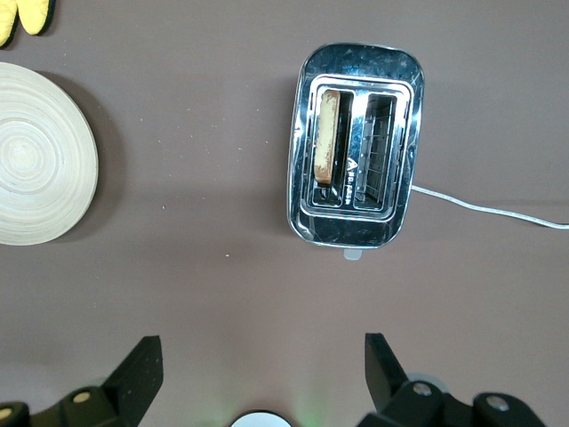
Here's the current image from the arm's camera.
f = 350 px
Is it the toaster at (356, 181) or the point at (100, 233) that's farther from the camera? The point at (100, 233) is more distant.
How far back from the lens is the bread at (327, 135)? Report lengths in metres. The bread at (327, 135) sits about 0.419 metres away.
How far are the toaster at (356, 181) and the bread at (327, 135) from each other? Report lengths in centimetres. ~6.7 centimetres
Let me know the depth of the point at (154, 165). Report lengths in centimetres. Around 60.5 centimetres.
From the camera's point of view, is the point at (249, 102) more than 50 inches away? no
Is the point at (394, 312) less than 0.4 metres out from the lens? no
